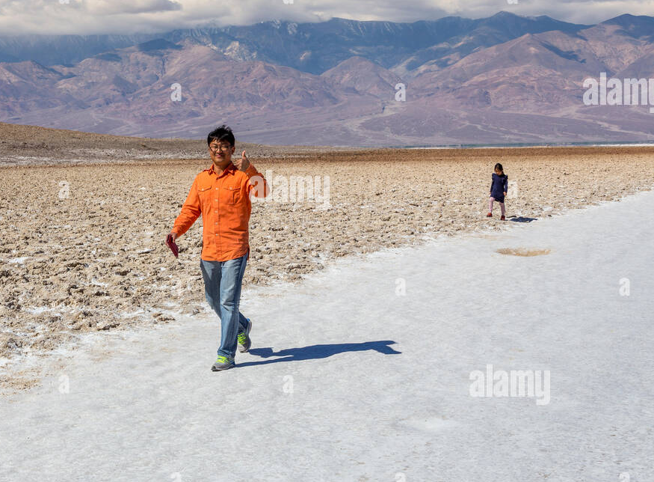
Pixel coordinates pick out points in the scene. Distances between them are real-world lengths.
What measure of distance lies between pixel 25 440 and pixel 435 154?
74.7 metres

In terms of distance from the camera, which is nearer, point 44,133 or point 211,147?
point 211,147

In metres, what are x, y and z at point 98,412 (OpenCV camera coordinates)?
(-1.72, 1.29, 5.53)

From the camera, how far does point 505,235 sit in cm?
1590

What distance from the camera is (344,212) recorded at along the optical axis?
1957cm

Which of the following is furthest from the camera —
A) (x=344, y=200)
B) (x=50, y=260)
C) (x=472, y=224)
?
(x=344, y=200)

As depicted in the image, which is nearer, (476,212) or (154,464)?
(154,464)

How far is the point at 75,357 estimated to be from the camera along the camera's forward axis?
7070 mm

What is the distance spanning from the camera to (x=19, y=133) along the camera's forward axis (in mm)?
68706

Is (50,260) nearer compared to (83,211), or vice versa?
(50,260)

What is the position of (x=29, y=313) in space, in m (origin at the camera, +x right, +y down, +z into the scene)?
(-3.48, 0.85, 8.53)

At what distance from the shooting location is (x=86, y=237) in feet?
47.5

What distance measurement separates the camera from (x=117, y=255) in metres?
12.5

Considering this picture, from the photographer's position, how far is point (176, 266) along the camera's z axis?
453 inches

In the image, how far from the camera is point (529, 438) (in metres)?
5.07

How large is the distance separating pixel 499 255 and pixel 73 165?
4323 centimetres

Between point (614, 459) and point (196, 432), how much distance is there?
271 cm

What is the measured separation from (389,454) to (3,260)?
898 centimetres

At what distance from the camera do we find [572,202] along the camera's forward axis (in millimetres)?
23018

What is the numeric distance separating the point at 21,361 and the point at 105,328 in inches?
51.0

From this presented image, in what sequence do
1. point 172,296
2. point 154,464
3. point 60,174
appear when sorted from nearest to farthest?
point 154,464
point 172,296
point 60,174

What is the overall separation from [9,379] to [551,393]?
4574mm

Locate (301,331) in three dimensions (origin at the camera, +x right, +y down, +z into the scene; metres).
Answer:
(-0.28, 0.98, 8.12)
